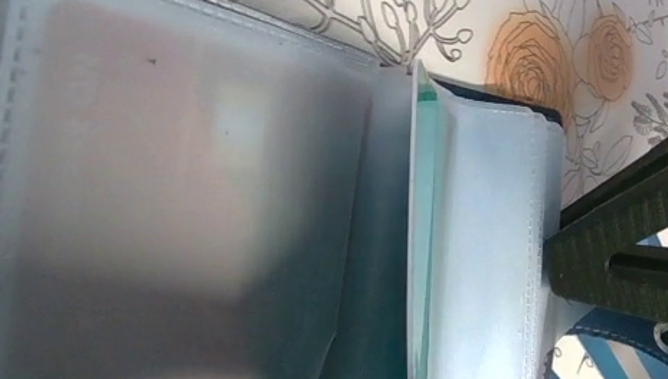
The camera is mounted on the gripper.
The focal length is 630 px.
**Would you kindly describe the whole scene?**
An open wallet-like holder with translucent plastic sleeves fills most of the view, with a teal edge showing near the middle. It lies on a pale surface decorated with orange flowers and grey line drawings. A dark gripper finger reaches in from the right.

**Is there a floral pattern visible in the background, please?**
Yes, there are flowers on the surface in the background.

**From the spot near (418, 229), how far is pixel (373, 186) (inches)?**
0.5 inches

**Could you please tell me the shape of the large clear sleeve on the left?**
Rectangular with rounded corners

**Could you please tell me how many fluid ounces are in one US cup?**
8 fluid ounces

